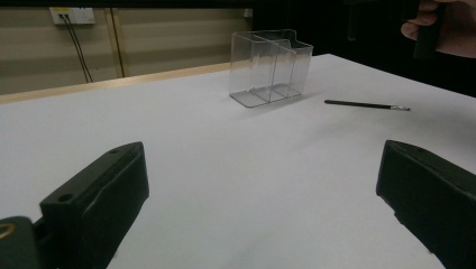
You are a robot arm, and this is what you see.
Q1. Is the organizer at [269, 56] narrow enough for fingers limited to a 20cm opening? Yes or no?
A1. Yes

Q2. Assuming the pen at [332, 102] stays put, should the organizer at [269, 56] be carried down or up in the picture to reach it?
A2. Down

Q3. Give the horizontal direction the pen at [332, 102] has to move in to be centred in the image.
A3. Left

